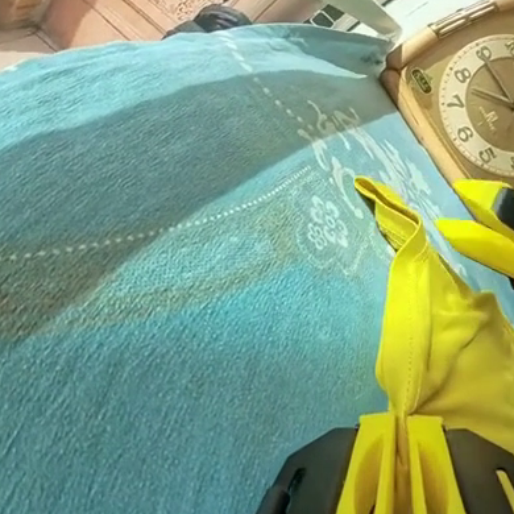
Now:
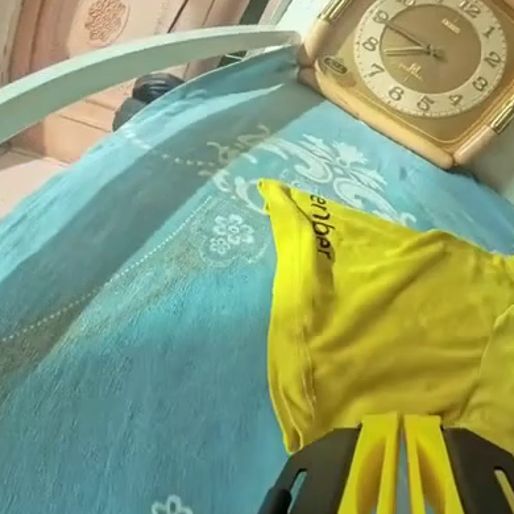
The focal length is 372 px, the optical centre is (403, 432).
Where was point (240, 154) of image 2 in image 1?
[336, 132]
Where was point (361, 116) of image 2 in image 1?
[425, 143]
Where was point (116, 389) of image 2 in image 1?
[174, 427]
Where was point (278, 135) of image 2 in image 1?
[365, 128]
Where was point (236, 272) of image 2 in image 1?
[333, 282]
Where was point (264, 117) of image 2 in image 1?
[354, 102]
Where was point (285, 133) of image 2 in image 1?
[369, 130]
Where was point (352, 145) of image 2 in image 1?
[419, 171]
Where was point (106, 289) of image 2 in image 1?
[170, 237]
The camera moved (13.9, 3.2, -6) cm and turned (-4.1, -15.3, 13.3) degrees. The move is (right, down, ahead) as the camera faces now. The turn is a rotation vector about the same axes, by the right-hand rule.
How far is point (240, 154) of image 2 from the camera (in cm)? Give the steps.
In image 1: (336, 132)
Lens distortion: too large to triangulate
Depth ≈ 35.1 cm
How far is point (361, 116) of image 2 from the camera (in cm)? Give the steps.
In image 1: (425, 143)
Lens distortion: too large to triangulate
Depth ≈ 58.0 cm
